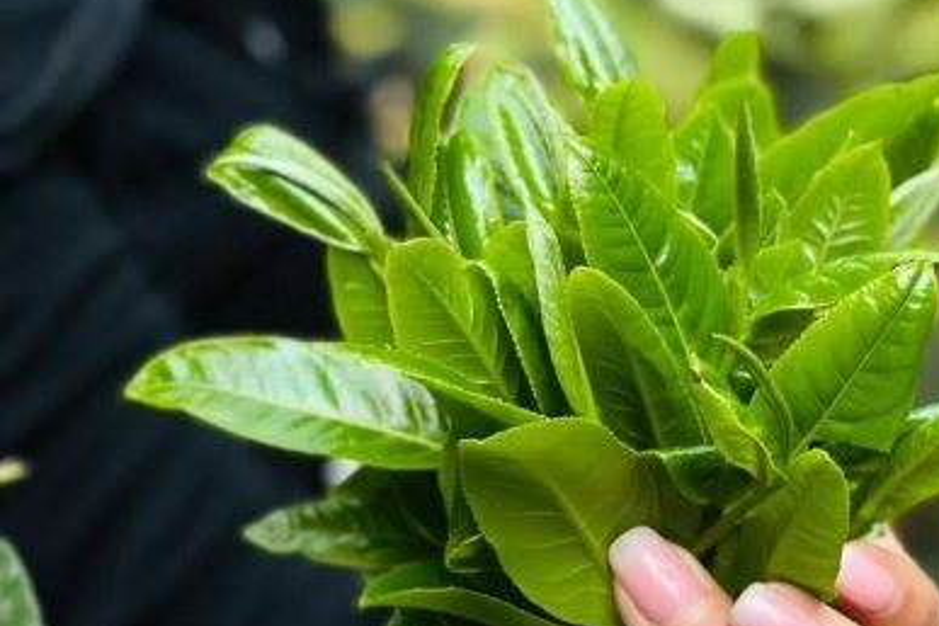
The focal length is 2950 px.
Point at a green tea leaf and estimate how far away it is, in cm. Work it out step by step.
Location: (297, 399)
Opposite edges: (144, 367), (442, 428)
Size in the image = sqrt((442 - 144)^2 + (428 - 367)^2) = 304 px
Physical size ≈ 4.5 cm
Distance = focal length * physical size / size in the image = 2950 * 4.5 / 304 = 43.7 cm
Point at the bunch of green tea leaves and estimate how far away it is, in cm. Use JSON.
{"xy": [602, 345], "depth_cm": 41.8}
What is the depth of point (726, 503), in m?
0.43
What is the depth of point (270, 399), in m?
0.43
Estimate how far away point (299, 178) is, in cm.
43.3
